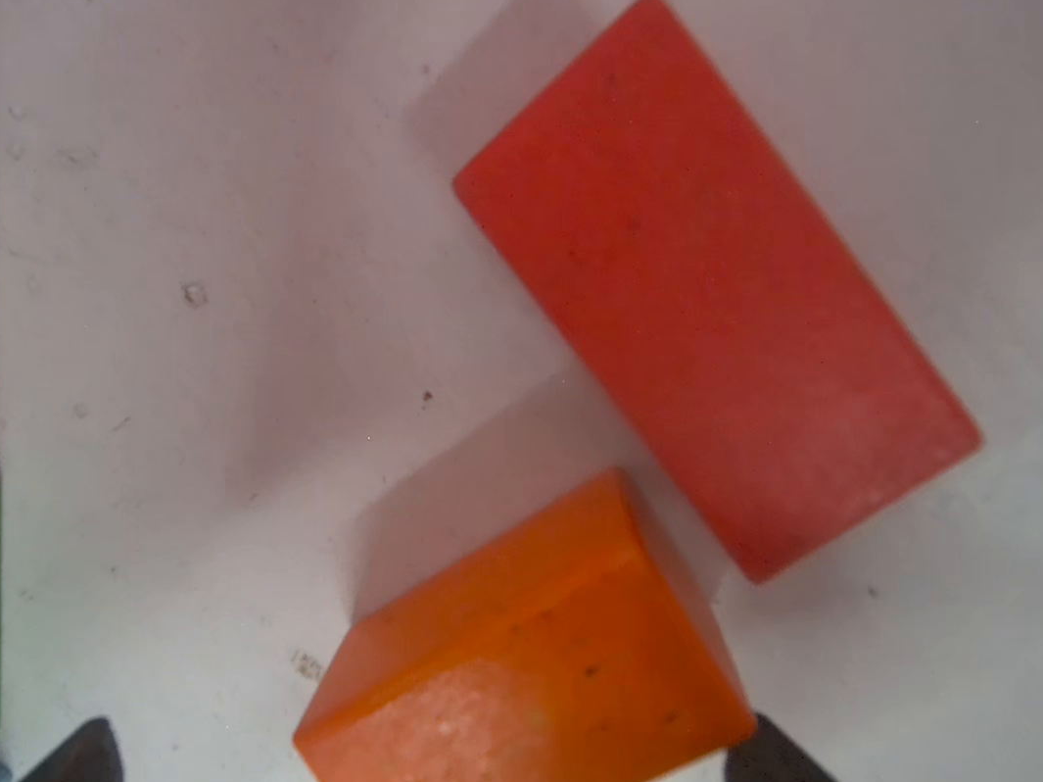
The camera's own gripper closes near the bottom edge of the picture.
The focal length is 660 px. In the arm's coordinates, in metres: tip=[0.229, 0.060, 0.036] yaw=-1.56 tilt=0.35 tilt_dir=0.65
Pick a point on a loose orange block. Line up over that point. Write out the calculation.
Loose orange block: at (521, 686)
Spot straight below the gripper: (437, 743)
Gap right in the picture ~ 0.011 m
Gap up in the picture ~ 0.011 m
Picture right, in the arm's axes = (cos(yaw), sin(yaw)) = (cos(-1.56), sin(-1.56)) = (0.011, -1.000)
Picture up, in the arm's axes = (-sin(yaw), cos(yaw)) = (1.000, 0.011)
Move = gap right * picture right + gap up * picture up = 0.011 * (0.011, -1.000) + 0.011 * (1.000, 0.011) = (0.011, -0.011) m
Goal = tip + move = (0.229, 0.060) + (0.011, -0.011) = (0.240, 0.049) m
Length of the move = sqrt(0.011**2 + (-0.011)**2) = 0.016 m
Lined up before the move (within 0.02 m)? 0.016 < 0.02, so yes
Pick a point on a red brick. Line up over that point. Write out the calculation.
Red brick: at (714, 289)
Spot straight below the gripper: (437, 743)
Gap right in the picture ~ 0.033 m
Gap up in the picture ~ 0.064 m
Picture right, in the arm's axes = (cos(yaw), sin(yaw)) = (cos(-1.56), sin(-1.56)) = (0.011, -1.000)
Picture up, in the arm's axes = (-sin(yaw), cos(yaw)) = (1.000, 0.011)
Move = gap right * picture right + gap up * picture up = 0.033 * (0.011, -1.000) + 0.064 * (1.000, 0.011) = (0.064, -0.032) m
Goal = tip + move = (0.229, 0.060) + (0.064, -0.032) = (0.293, 0.028) m
Length of the move = sqrt(0.064**2 + (-0.032)**2) = 0.072 m
Lined up before the move (within 0.02 m)? 0.072 >= 0.02, so no
